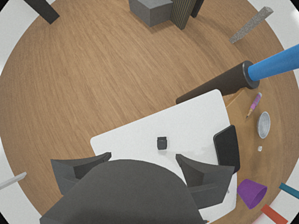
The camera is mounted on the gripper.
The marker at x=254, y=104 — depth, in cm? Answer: About 22 centimetres.
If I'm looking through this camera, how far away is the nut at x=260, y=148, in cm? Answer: Its depth is about 23 centimetres.
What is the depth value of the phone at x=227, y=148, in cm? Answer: 23 centimetres.
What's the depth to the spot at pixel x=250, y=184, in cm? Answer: I'd estimate 19 centimetres.
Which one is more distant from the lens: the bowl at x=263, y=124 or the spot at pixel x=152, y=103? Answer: My answer is the spot at pixel x=152, y=103.
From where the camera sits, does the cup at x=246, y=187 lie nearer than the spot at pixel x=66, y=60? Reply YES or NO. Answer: YES
